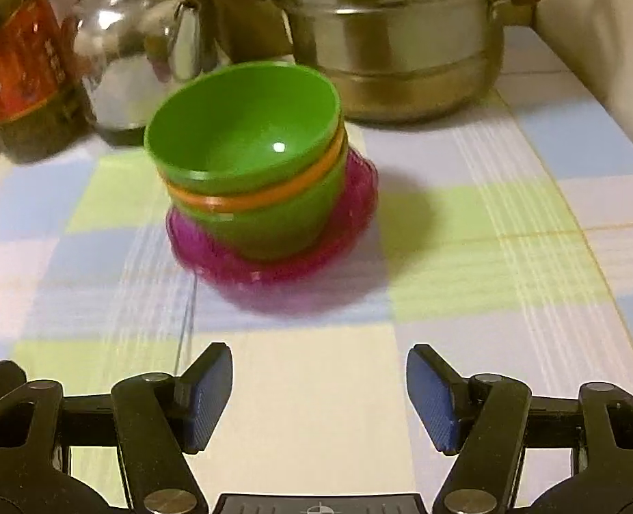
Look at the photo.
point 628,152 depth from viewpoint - 46.2cm
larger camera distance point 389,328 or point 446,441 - point 389,328
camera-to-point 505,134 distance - 51.6cm
